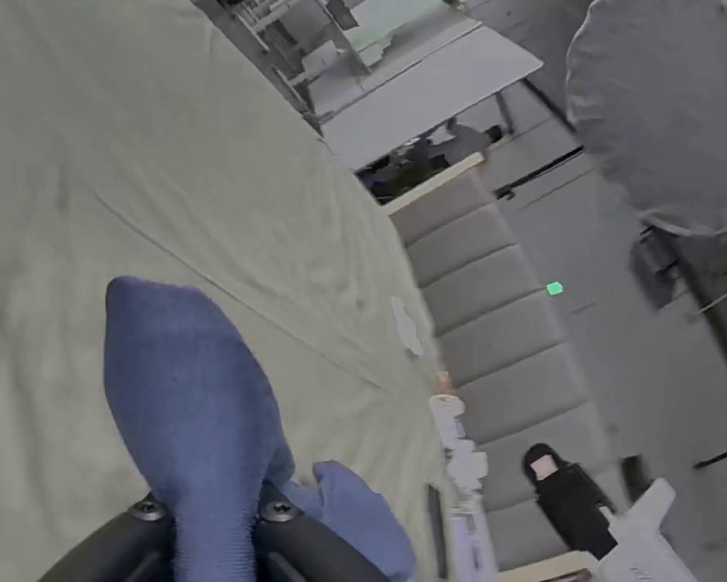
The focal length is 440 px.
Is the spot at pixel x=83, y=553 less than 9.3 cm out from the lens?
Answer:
yes
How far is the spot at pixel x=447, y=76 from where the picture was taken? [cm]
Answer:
It's about 319.0 cm away.
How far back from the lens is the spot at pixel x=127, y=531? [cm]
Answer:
The depth is 7.1 cm.
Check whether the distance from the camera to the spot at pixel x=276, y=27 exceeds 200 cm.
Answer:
yes
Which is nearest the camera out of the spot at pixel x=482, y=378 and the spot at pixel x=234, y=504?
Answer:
Going with the spot at pixel x=234, y=504.
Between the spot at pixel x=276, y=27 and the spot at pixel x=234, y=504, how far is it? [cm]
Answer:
Straight line: 579.1 cm.
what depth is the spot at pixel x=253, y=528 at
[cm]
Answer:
Close to 8.7 cm.
